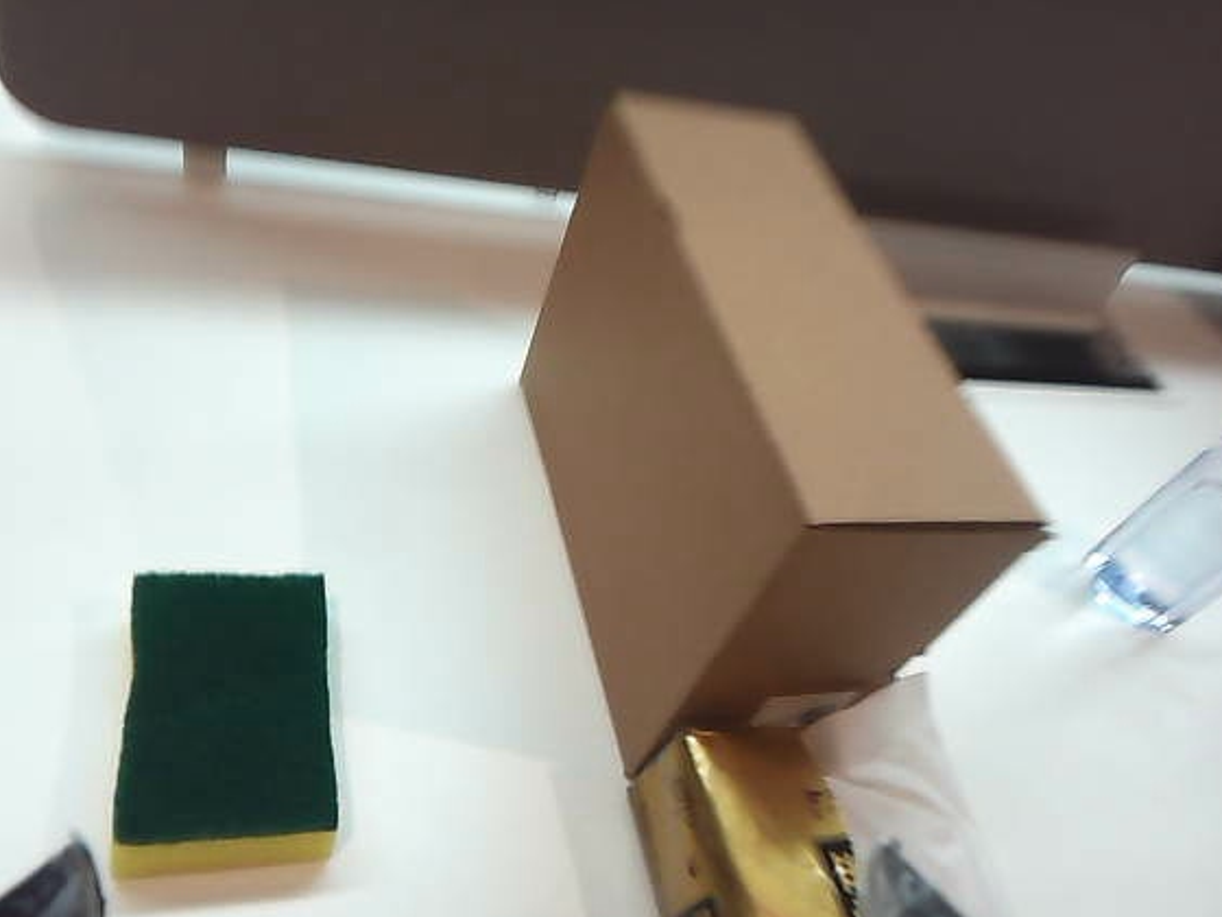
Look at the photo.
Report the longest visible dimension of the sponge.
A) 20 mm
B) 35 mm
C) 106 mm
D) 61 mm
C
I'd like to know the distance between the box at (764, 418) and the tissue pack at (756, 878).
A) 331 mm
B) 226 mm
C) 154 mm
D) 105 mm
C
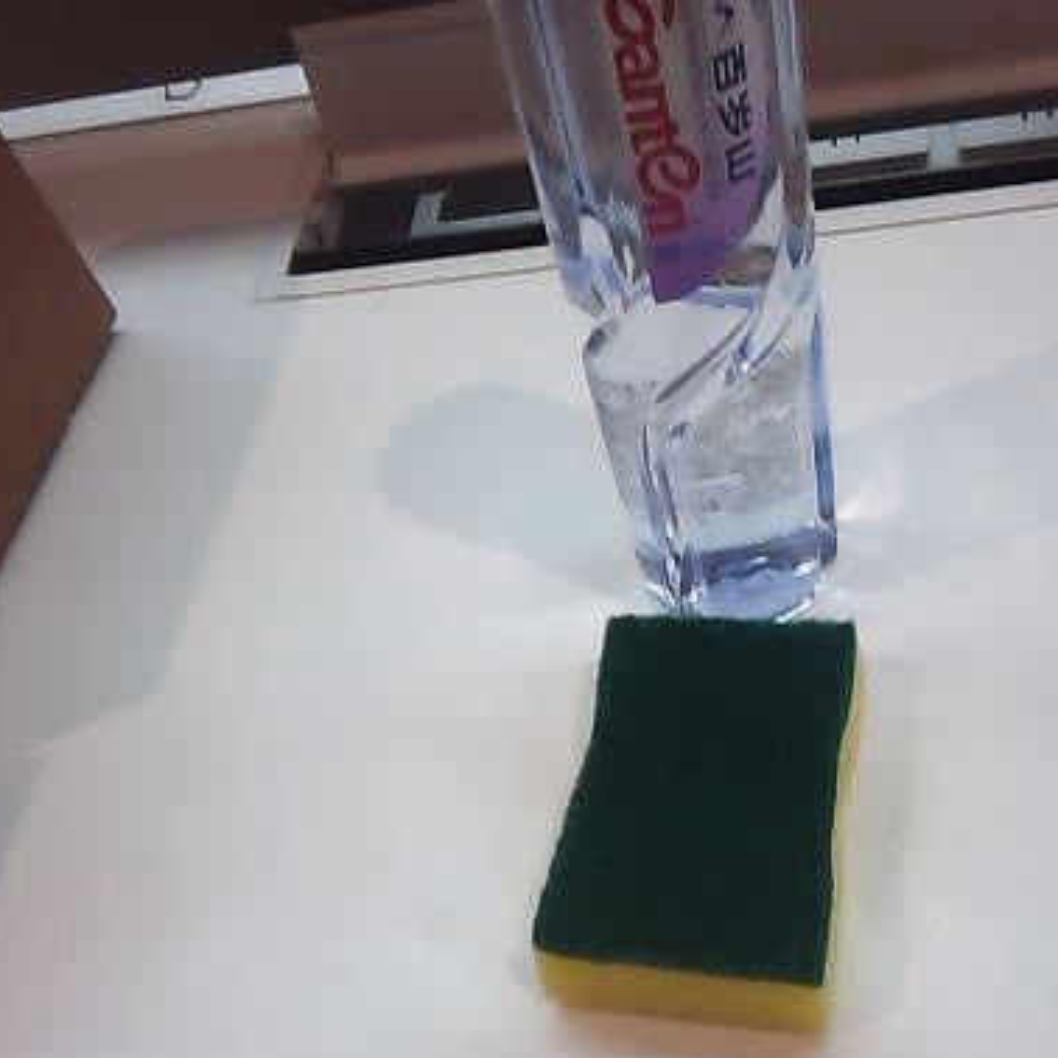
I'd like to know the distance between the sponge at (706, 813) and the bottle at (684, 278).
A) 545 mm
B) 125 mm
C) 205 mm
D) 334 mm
B
